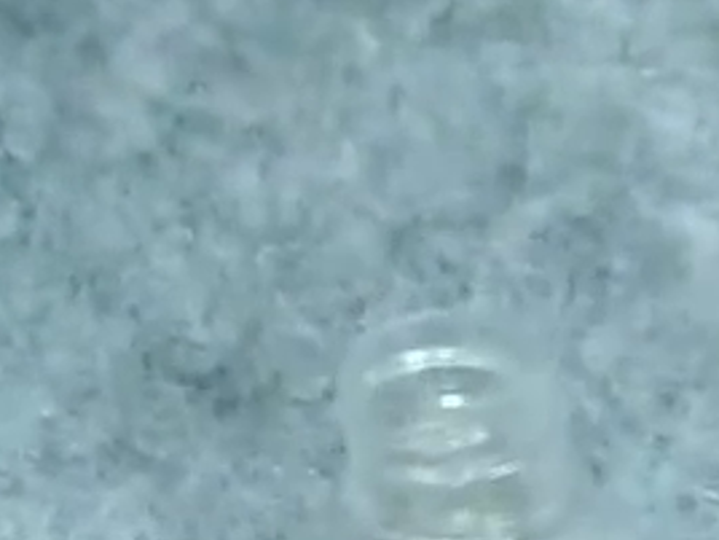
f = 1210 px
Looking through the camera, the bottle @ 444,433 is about 11.7cm away.
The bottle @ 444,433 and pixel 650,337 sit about 2.2cm from each other.
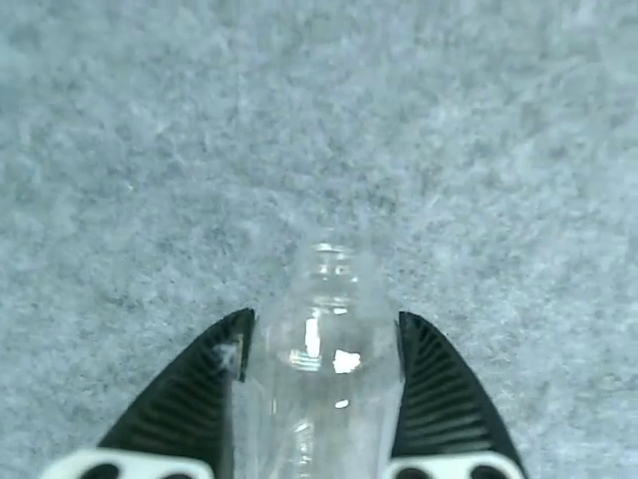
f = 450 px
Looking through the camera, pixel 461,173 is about 11.3cm away.
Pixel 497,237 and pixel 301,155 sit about 5.6cm from each other.
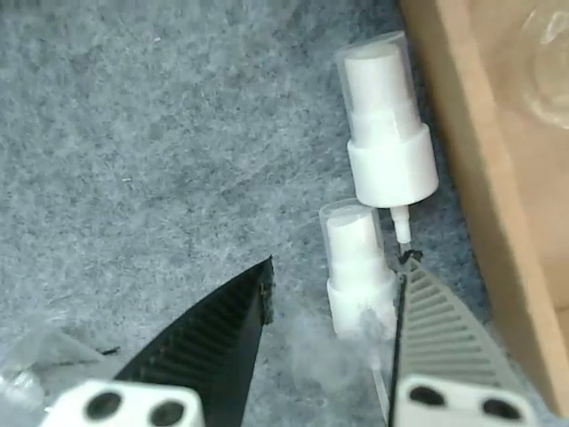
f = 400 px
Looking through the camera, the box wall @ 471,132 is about 8.1cm away.
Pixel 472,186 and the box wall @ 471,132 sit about 2.2cm from each other.
